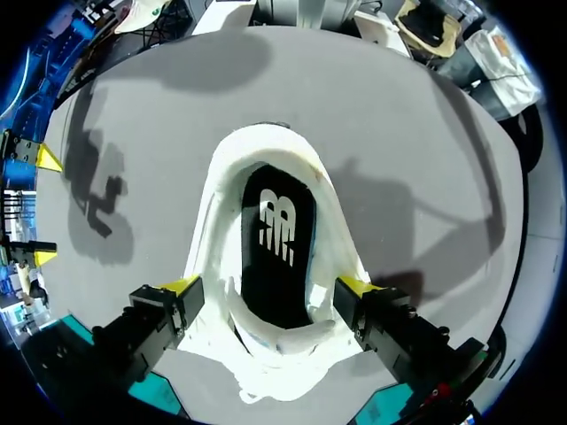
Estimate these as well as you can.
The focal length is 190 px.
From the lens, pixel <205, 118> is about 7.4 inches away.
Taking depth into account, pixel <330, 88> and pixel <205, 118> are 6.0 inches apart.
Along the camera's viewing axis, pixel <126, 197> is 7.5 inches out.
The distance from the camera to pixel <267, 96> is 7.3 inches.
